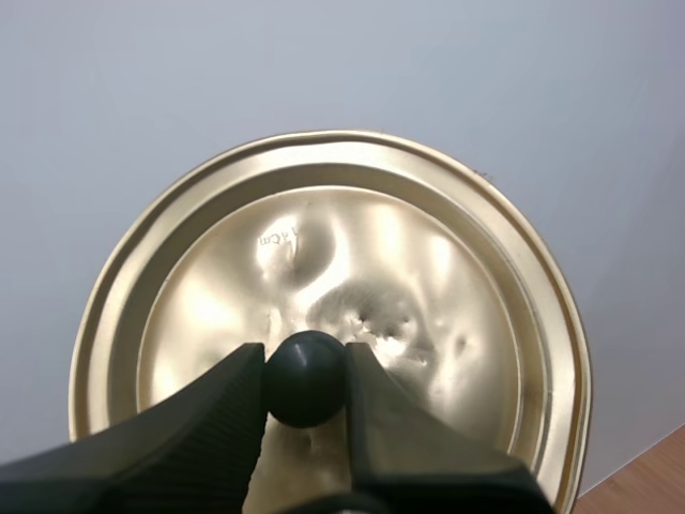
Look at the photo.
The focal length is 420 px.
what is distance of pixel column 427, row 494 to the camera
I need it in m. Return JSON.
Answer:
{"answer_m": 0.051}
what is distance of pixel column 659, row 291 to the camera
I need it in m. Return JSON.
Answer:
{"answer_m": 0.449}
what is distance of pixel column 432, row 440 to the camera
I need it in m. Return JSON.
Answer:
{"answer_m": 0.064}
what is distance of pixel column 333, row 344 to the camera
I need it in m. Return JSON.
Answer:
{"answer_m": 0.121}
